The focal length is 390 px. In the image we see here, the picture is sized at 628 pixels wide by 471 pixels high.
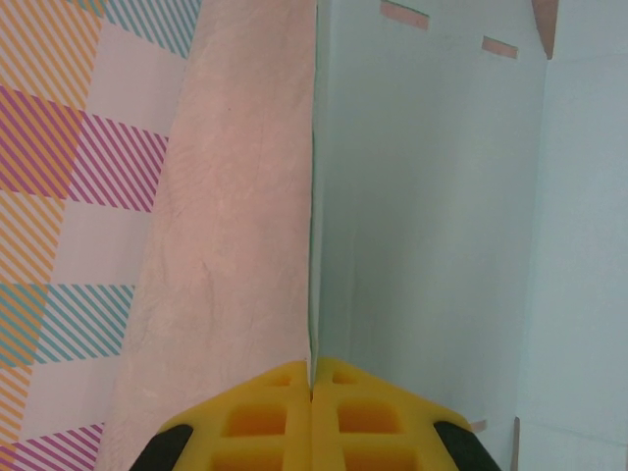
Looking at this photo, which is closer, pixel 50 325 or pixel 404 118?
pixel 404 118

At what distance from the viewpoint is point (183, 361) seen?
0.351 metres

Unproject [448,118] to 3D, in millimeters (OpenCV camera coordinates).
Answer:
(52, -44, 142)

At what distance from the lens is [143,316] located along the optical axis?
408 mm

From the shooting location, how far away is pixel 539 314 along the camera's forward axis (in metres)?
0.152

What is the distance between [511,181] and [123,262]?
40.5 centimetres

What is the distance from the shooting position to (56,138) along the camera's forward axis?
0.357 meters

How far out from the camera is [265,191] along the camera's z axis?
30.0 cm

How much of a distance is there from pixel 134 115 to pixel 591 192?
40.0 centimetres

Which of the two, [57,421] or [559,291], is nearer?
[559,291]

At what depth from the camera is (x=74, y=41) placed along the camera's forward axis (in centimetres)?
34.7

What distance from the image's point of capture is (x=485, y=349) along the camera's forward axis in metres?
0.147

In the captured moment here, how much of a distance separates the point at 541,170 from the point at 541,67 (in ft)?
0.135

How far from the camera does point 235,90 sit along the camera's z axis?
1.113ft

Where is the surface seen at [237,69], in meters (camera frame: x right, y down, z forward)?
(-0.062, -0.149, 0.340)

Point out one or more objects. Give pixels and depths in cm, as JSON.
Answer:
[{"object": "paper box", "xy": [422, 196], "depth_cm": 14.0}]

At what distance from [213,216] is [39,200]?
0.171m

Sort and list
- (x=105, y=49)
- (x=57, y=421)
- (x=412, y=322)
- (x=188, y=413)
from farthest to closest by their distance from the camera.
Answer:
1. (x=57, y=421)
2. (x=105, y=49)
3. (x=412, y=322)
4. (x=188, y=413)
